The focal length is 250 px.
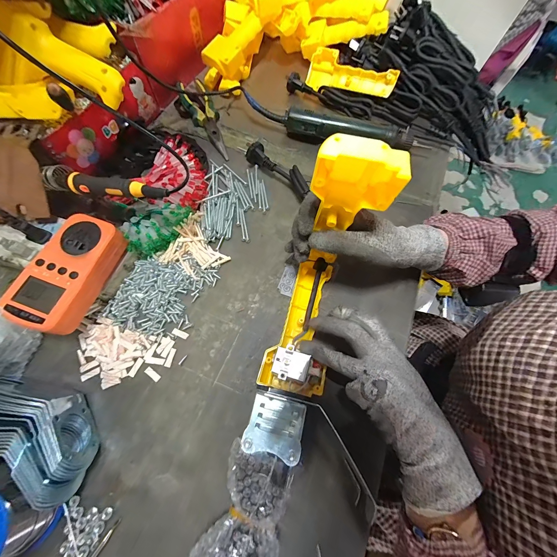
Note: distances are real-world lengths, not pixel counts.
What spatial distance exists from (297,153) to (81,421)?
46.4 cm

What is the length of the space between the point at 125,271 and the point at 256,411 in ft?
0.762

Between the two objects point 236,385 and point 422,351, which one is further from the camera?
point 422,351

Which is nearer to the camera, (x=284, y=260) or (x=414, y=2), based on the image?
(x=284, y=260)

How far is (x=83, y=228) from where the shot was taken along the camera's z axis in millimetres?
276

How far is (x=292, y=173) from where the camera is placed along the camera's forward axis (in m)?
0.376

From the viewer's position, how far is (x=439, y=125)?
0.460m

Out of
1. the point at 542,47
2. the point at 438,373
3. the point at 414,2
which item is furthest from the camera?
the point at 542,47

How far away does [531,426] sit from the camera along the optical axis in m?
0.174

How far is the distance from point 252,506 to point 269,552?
0.138 feet

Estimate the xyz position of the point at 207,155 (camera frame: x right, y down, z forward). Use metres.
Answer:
(-0.116, -0.201, 0.405)

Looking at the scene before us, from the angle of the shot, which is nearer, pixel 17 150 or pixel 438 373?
pixel 17 150

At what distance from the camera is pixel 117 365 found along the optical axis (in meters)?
0.281

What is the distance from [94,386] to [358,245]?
324 millimetres

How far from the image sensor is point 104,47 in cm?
34.5

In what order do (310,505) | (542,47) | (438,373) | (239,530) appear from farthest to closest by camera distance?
(542,47) → (438,373) → (310,505) → (239,530)

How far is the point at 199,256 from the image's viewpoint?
33.3cm

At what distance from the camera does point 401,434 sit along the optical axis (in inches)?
8.24

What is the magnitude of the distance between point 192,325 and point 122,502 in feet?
0.583

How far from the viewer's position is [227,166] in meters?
0.400

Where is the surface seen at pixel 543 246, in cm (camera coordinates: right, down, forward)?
(30.3, -3.7, 28.1)

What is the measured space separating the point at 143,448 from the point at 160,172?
348 millimetres

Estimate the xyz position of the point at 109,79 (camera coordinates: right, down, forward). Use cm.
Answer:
(-22.2, -26.2, 32.4)
